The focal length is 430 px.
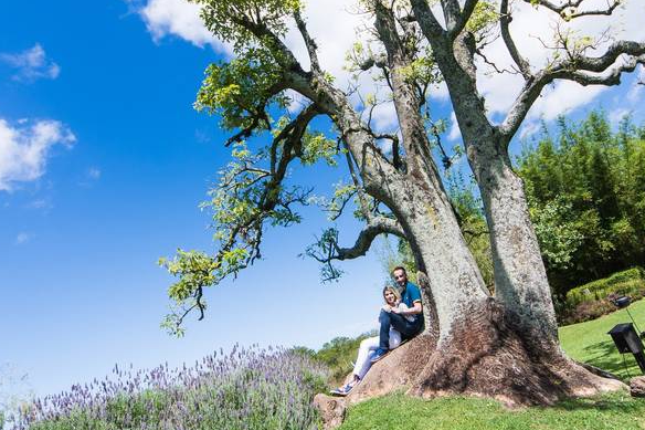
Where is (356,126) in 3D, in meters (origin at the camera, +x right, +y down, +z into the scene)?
(0.72, -1.83, 8.55)

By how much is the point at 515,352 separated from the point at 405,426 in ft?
7.12

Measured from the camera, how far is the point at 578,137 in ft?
96.8

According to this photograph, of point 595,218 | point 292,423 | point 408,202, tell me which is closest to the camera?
point 292,423

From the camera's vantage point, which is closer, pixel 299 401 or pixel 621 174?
pixel 299 401

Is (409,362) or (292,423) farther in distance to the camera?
(409,362)

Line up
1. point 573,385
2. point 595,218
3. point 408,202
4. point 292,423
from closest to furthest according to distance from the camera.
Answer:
point 292,423
point 573,385
point 408,202
point 595,218

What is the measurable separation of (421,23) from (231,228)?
606cm

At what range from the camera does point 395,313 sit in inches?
356

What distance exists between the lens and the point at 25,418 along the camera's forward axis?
527cm

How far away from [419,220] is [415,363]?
259cm

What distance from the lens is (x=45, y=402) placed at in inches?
218

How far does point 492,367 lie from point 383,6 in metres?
7.99

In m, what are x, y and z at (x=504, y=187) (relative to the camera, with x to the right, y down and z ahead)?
(3.08, -0.48, 6.95)

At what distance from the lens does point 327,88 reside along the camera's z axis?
885cm

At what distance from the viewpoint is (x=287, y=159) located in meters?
10.4

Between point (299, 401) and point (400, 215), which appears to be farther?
point (400, 215)

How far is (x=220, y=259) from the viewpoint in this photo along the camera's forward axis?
910cm

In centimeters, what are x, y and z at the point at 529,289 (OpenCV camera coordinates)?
(332, 116, 671)

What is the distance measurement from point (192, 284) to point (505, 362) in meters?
5.93

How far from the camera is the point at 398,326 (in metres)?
9.17

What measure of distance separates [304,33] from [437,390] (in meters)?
7.58

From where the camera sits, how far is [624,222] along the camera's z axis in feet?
83.2
